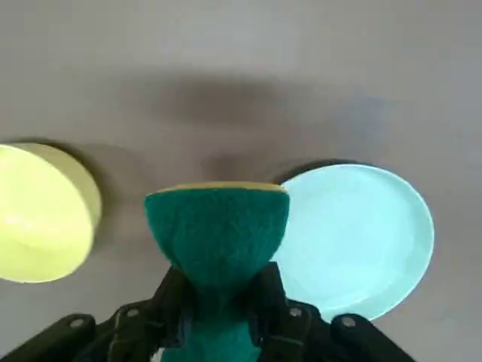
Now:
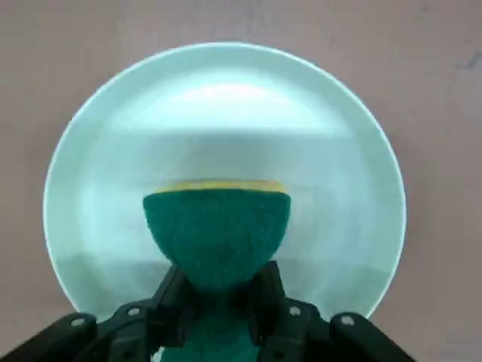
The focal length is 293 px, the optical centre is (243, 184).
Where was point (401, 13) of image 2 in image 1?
[445, 141]
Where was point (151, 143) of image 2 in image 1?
[293, 205]
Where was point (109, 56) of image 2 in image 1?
[277, 157]
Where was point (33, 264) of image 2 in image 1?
hidden
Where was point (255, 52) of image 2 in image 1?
[367, 168]
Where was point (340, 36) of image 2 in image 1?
[410, 152]
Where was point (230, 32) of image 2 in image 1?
[348, 147]
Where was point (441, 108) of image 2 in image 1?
[459, 191]
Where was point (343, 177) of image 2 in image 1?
[398, 226]
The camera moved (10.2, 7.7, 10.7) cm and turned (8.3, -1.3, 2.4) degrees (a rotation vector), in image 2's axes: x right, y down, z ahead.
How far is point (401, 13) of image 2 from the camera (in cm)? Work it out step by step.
In image 1: (445, 141)
Lens distortion: small
Corrected for the turn = (445, 141) rotated by (-8.3, 1.3, -2.4) degrees = (451, 175)
Disparity in y = 175 − 13 = 162 px
Pixels from centre = 175 − 184 = -9 px
Depth = (focal length × move down − pixels from centre × move ahead) / disparity = (293 × 7.7 − (-9) × 10.7) / 162 = (2256.1 − (-96.3)) / 162 = 2352.4 / 162 = 14.5 cm
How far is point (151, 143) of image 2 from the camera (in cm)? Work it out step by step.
In image 1: (293, 205)
Lens distortion: small
Corrected for the turn = (293, 205) rotated by (-8.3, 1.3, -2.4) degrees = (303, 246)
Disparity in x = 303 − 151 = 152 px
Pixels from centre = 303 − 243 = 60 px
Depth = (focal length × move right − pixels from centre × move ahead) / disparity = (293 × 10.2 − 60 × 10.7) / 152 = (2988.6 − 642) / 152 = 2346.6 / 152 = 15.4 cm
